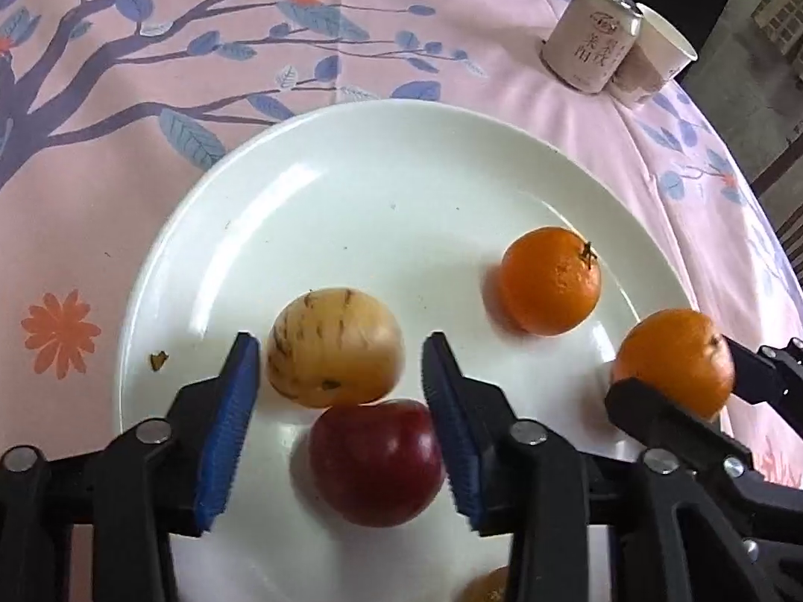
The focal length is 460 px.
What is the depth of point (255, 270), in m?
0.163
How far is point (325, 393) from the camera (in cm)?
11.8
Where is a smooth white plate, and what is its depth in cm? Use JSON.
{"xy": [383, 160], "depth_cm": 20.2}
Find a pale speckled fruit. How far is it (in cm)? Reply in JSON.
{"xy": [335, 357], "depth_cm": 11.2}
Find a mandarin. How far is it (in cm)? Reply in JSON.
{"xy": [549, 279], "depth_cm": 16.4}
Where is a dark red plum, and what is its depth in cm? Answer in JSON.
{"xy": [376, 462], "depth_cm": 10.9}
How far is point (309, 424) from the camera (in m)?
0.144
